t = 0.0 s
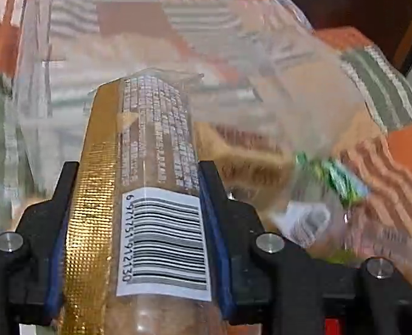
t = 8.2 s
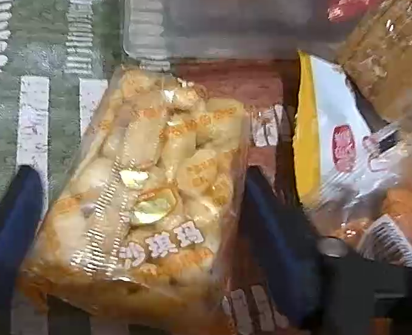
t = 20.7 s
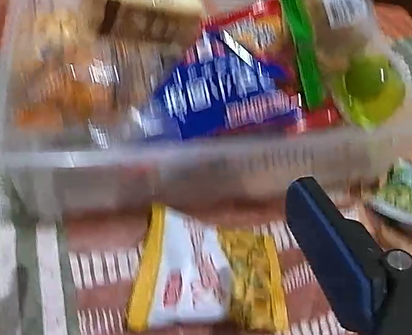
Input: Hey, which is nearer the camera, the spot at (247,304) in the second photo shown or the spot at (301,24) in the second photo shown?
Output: spot at (247,304) in the second photo shown
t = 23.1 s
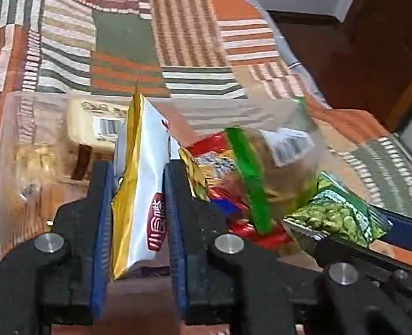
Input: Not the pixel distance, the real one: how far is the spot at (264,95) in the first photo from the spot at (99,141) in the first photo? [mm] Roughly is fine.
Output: 278
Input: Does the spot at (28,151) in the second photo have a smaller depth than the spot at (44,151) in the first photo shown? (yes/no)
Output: Yes.
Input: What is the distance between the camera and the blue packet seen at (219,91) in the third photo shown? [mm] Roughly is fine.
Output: 179
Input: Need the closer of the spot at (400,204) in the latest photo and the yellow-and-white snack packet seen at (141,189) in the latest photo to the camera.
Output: yellow-and-white snack packet seen at (141,189) in the latest photo
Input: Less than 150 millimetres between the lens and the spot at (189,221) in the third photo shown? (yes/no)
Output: No.
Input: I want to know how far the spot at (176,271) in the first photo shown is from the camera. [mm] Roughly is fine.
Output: 85
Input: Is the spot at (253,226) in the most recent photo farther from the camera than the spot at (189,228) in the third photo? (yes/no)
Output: Yes.
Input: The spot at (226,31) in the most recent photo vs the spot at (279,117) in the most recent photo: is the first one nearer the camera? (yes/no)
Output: No.
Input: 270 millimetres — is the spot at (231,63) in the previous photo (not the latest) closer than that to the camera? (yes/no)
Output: Yes.
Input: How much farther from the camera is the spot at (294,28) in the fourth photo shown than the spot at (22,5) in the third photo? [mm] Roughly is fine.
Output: 1940
